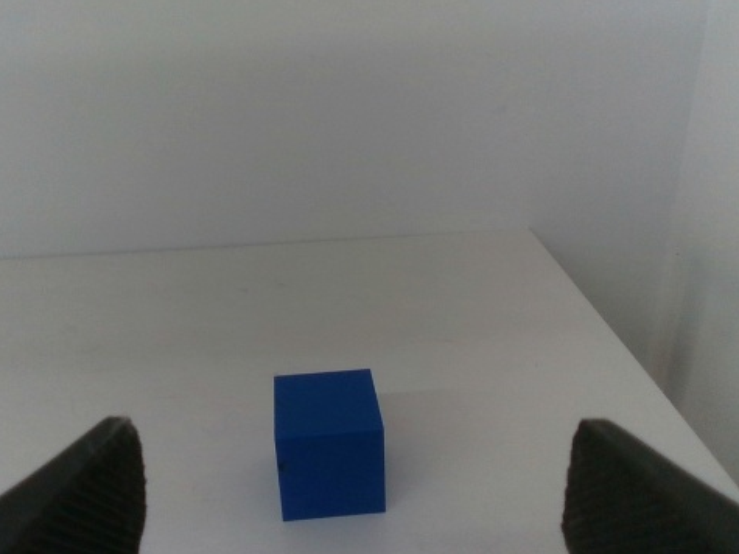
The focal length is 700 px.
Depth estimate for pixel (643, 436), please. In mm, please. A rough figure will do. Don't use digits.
three hundred eighty-eight millimetres
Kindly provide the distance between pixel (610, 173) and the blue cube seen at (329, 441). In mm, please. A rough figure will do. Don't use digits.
four hundred forty-nine millimetres
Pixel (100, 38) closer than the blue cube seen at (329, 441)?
nope
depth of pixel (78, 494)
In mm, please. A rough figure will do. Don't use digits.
eighty-eight millimetres
